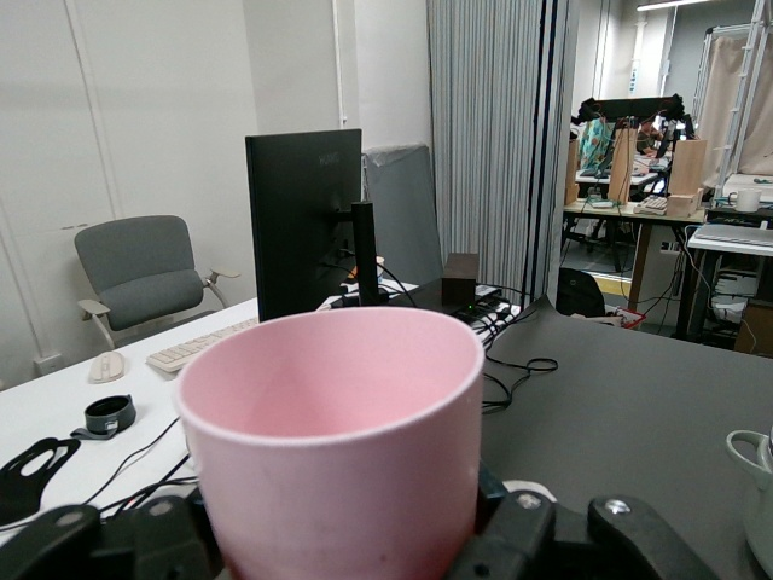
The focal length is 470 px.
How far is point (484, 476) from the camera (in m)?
0.13
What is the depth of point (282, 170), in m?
0.71
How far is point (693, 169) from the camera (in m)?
2.21
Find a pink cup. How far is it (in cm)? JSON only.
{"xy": [331, 422], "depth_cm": 14.8}
